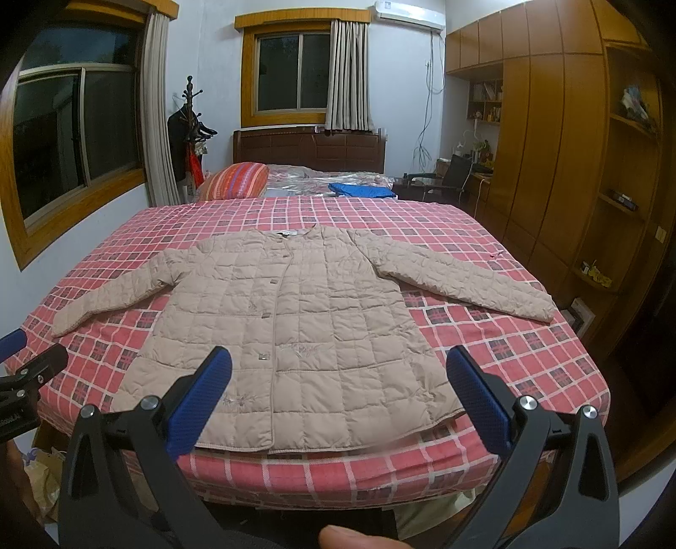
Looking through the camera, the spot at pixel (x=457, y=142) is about 2711 millimetres away.
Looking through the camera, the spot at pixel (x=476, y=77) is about 1931 millimetres away.
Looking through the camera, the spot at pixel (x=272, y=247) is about 628 millimetres away.
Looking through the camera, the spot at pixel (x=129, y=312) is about 396 millimetres away.
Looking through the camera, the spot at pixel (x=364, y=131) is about 2628 millimetres away.
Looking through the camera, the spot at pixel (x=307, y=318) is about 429 millimetres away.
